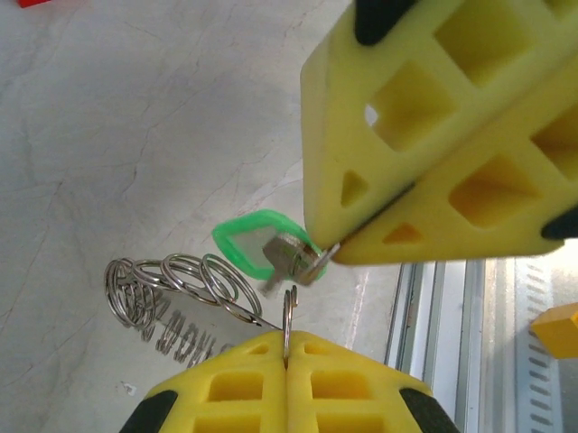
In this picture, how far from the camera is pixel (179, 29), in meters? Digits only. 0.368
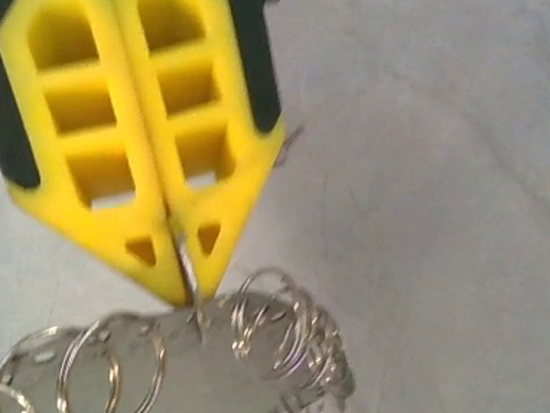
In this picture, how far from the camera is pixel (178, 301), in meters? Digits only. 0.105
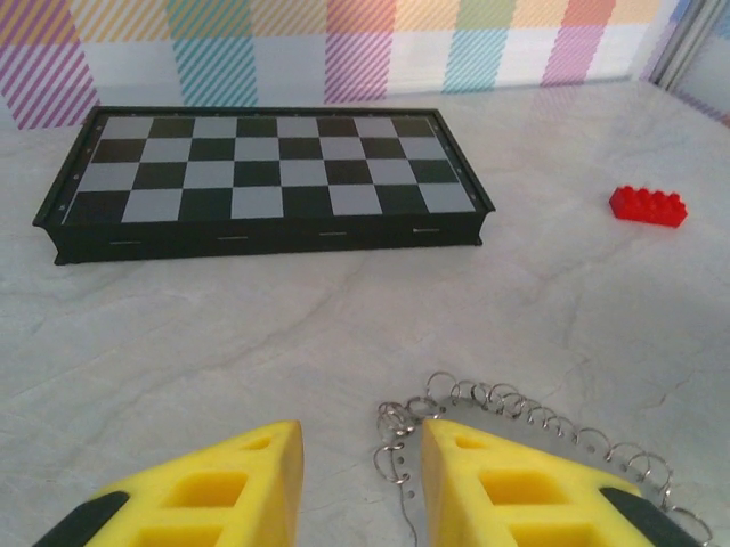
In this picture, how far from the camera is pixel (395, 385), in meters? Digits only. 0.302
